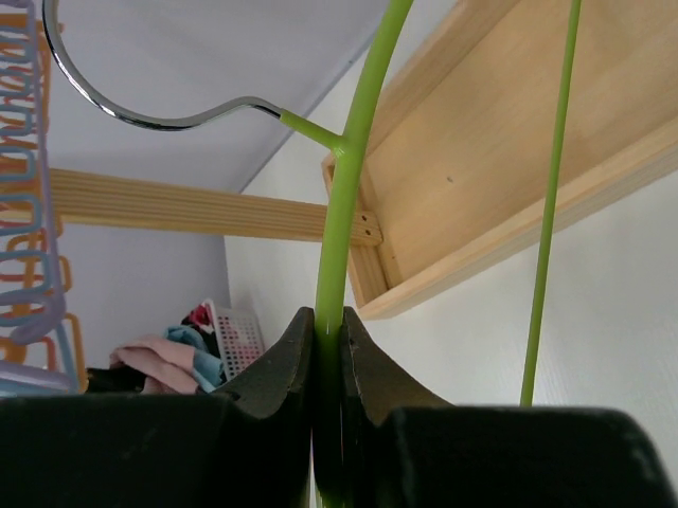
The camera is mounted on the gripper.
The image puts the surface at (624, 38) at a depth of 32.2 cm.
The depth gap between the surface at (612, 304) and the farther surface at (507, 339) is 7.5 cm.
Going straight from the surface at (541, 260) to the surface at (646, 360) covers 10.7 cm.
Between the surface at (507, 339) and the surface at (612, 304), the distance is 10.2 cm.
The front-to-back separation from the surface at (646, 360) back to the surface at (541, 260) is 5.7 cm.
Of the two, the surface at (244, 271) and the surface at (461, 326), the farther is the surface at (244, 271).
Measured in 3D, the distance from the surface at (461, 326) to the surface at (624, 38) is 29.2 cm.
